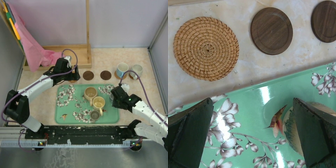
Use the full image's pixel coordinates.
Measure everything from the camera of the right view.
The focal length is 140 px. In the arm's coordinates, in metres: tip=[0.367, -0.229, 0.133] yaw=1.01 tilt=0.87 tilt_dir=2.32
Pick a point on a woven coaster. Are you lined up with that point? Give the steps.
Woven coaster: pixel (205, 48)
Going straight down, the gripper lands at: (237, 93)
Gap right in the image ≈ -0.053 m
Gap up in the image ≈ 0.077 m
Image right, in the arm's axes = (cos(yaw), sin(yaw)) = (cos(1.01), sin(1.01)) = (0.532, 0.847)
Image up, in the arm's axes = (-sin(yaw), cos(yaw)) = (-0.847, 0.532)
Move = gap right × image right + gap up × image up = -0.053 × (0.532, 0.847) + 0.077 × (-0.847, 0.532) = (-0.093, -0.004) m
Target = tip + move = (0.367, -0.229) + (-0.093, -0.004) = (0.274, -0.233) m
Distance to move = √((-0.093)² + (-0.004)²) = 0.093 m
Lined up (within 0.02 m)? 0.093 ≥ 0.02, so no
